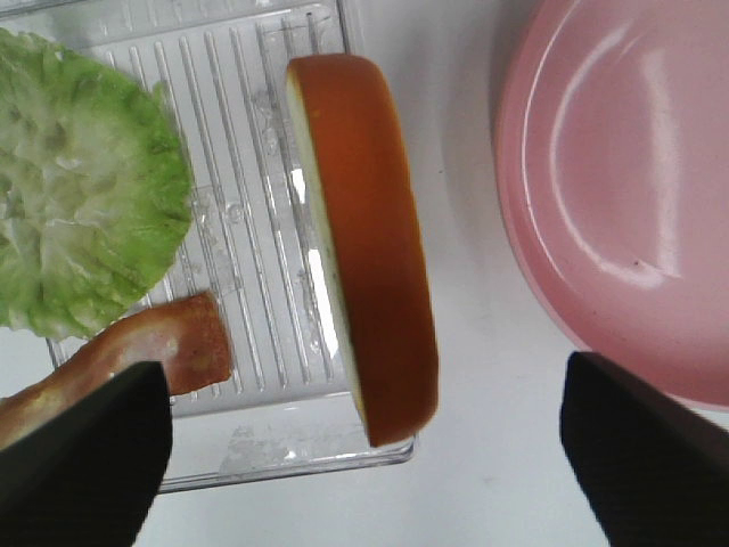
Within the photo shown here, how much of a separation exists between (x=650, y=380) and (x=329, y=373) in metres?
0.138

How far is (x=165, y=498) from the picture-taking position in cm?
28.1

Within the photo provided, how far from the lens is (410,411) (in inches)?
5.00

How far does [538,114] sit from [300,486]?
0.204 metres

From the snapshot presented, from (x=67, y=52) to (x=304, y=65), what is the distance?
0.526 feet

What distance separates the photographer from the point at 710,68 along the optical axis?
22.9cm

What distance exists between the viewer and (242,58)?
240 millimetres

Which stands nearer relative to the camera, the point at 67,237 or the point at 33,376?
the point at 67,237

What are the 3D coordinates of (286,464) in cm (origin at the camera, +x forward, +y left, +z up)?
(27.4, 3.7, -10.5)

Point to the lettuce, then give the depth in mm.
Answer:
(80, 205), 229 mm

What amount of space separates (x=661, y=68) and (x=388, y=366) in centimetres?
18.6

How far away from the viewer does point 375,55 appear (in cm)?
23.8

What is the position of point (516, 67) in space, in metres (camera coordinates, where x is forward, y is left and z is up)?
(0.216, -0.059, 0.069)

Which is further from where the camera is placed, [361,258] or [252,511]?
[252,511]

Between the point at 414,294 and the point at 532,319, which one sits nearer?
the point at 414,294

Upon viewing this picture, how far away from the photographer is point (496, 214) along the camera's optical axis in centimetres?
24.8

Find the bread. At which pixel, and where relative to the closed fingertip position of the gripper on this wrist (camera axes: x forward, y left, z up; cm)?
(370, 239), offset (-0.9, -0.2, 3.3)

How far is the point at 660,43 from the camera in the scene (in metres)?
0.227

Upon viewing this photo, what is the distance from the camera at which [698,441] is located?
0.082 metres
